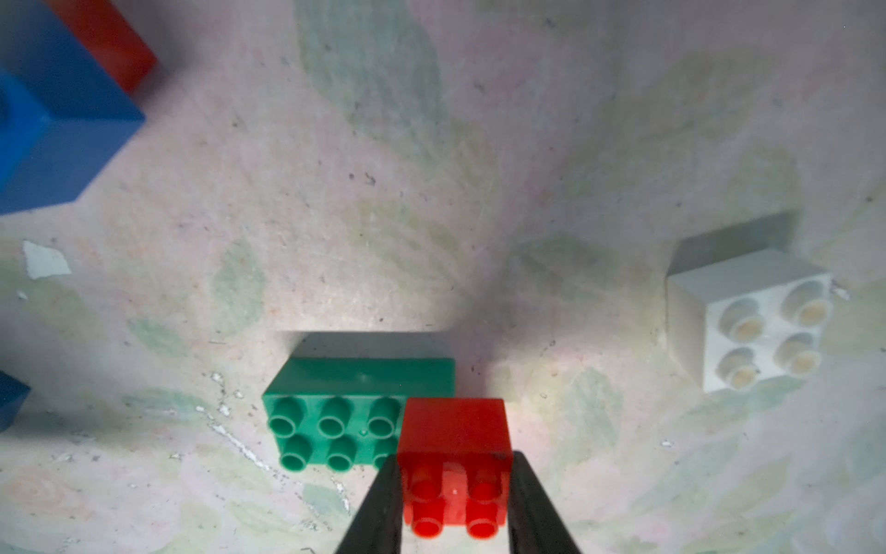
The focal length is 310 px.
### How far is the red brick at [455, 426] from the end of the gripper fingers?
16 mm away.

